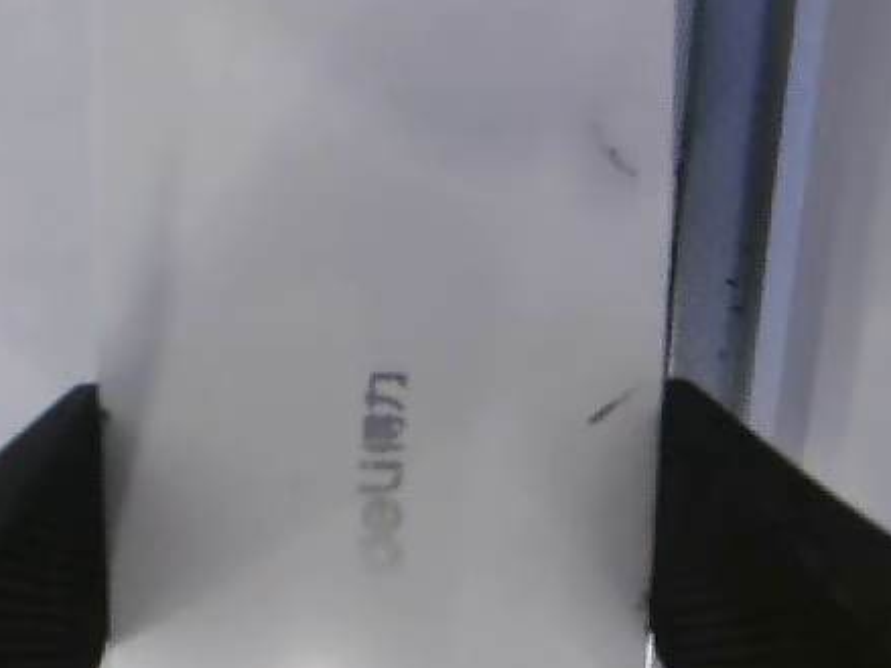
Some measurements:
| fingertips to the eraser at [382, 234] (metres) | 0.03 |
